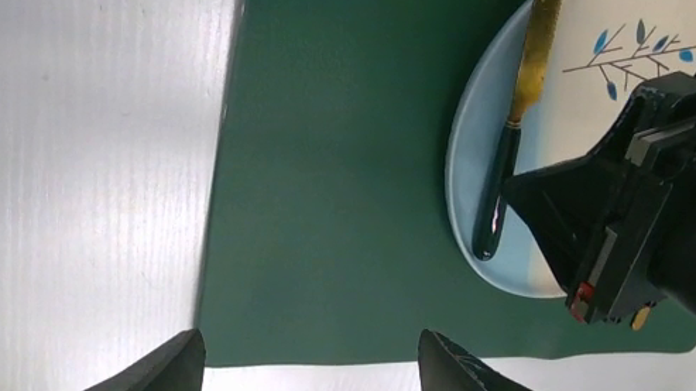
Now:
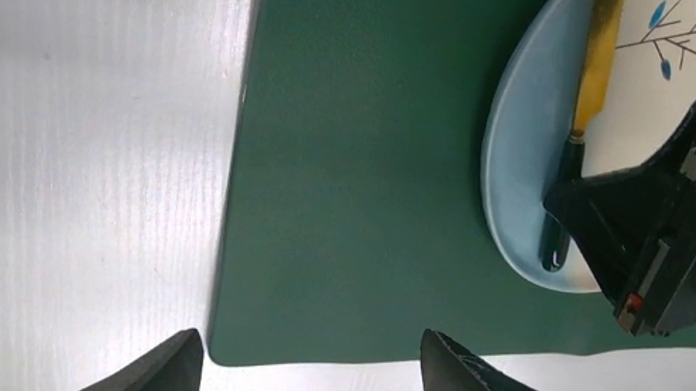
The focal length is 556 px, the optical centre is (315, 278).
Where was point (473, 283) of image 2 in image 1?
[443, 288]
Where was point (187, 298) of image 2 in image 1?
[172, 302]
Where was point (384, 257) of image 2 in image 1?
[358, 264]
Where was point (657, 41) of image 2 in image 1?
[602, 65]
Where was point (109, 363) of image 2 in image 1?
[98, 364]
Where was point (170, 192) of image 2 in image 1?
[157, 202]
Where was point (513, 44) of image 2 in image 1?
[471, 67]
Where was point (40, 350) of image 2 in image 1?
[33, 351]
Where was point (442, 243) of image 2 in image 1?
[412, 250]
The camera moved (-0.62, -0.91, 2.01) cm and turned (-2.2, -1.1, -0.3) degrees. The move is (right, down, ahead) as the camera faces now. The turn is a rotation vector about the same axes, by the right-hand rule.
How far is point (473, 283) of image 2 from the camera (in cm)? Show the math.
Same point in image 1: (443, 288)
Lens distortion: small
Corrected for the turn = (443, 288) rotated by (2.2, 1.1, 0.3) degrees = (454, 267)
Parallax in x = 454 - 473 = -19 px
Pixels from centre = 454 - 315 = 139 px
Depth = (focal length * move right - pixels from centre * move ahead) / parallax = (556 * (-0.62) - 139 * 2.01) / (-19) = (-344.72 - 279.39) / (-19) = -624.11 / (-19) = 32.8 cm
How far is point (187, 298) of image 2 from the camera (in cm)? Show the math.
Same point in image 1: (172, 302)
Lens distortion: small
Corrected for the turn = (172, 302) rotated by (2.2, 1.1, 0.3) degrees = (183, 280)
Parallax in y = 280 - 298 = -18 px
Pixels from centre = 280 - 278 = 2 px
Depth = (focal length * move down - pixels from centre * move ahead) / parallax = (556 * (-0.91) - 2 * 2.01) / (-18) = (-505.96 - 4.02) / (-18) = -509.98 / (-18) = 28.3 cm
